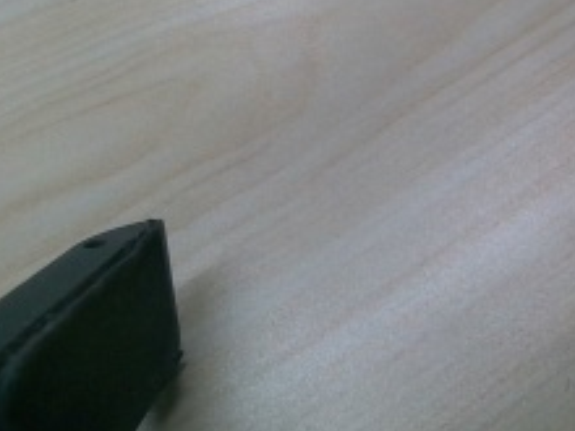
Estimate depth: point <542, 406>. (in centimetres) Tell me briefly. Roughly 9.1 cm.
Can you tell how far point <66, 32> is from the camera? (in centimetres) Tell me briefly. 14.5 cm or so.
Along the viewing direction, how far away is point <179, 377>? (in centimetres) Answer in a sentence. It's 10.4 cm away.
